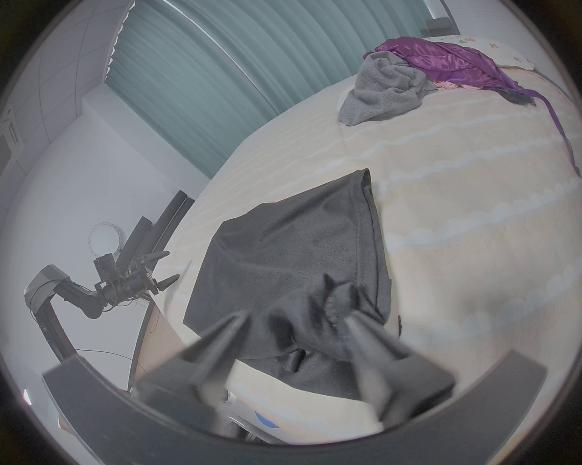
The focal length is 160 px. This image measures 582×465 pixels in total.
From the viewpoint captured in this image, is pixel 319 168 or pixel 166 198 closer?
pixel 319 168

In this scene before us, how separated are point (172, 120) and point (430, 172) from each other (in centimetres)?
262.9

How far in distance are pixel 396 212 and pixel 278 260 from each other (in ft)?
0.444

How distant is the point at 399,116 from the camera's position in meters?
0.206

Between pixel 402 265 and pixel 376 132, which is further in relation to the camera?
pixel 376 132

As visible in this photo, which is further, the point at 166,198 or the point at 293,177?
the point at 166,198

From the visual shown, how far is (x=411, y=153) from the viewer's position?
15.4 cm

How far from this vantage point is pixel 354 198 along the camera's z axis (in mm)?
156

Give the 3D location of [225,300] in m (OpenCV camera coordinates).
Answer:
(-0.087, 0.091, 0.193)

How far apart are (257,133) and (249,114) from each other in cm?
61.2

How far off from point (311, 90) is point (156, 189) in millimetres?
2386

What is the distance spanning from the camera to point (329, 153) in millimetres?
262

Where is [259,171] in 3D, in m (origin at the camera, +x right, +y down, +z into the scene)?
(-0.091, -0.180, 0.435)

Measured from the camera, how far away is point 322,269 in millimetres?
142

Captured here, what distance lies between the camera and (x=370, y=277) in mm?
108

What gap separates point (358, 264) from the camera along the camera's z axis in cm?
12.4

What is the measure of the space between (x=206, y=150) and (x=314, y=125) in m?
2.104

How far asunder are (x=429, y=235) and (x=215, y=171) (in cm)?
262.4

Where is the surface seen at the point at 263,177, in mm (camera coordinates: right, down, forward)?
(-70, -142, 385)

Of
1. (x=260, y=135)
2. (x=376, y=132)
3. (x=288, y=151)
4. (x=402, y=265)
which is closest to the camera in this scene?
(x=402, y=265)

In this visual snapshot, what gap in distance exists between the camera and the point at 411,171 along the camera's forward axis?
0.143 m

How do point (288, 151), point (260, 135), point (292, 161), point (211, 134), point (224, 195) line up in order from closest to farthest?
1. point (292, 161)
2. point (288, 151)
3. point (224, 195)
4. point (260, 135)
5. point (211, 134)

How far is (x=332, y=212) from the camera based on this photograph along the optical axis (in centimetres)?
16.9
